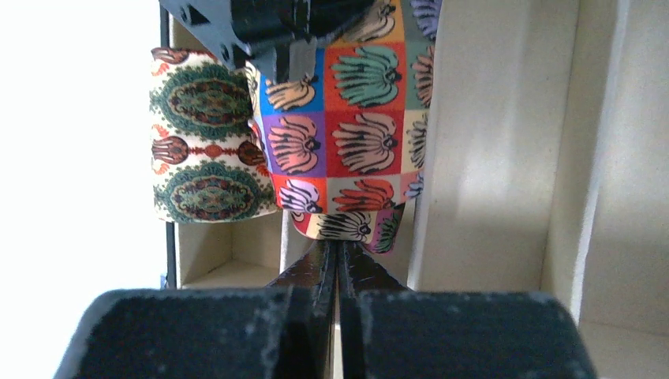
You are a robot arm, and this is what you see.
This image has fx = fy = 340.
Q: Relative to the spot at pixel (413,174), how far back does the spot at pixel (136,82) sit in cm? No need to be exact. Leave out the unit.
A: 11
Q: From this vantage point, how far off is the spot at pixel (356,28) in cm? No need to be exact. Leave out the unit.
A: 10
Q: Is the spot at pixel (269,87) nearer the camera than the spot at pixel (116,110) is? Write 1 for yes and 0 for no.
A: 1
